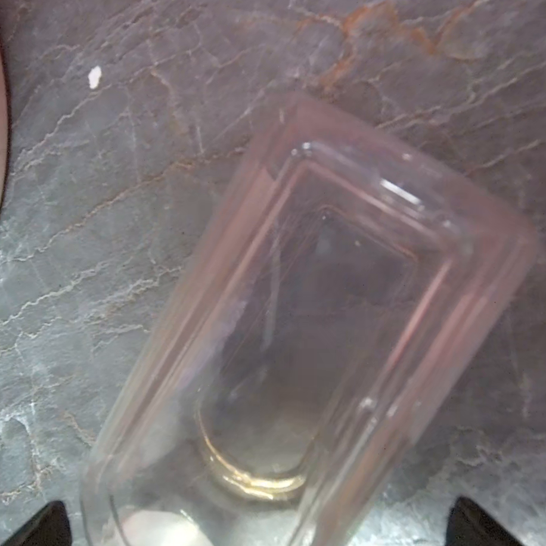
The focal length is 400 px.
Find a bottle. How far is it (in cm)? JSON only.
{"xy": [353, 277], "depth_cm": 12.5}
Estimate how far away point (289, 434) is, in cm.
13.1
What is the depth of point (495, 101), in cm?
11.7
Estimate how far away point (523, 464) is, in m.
0.116
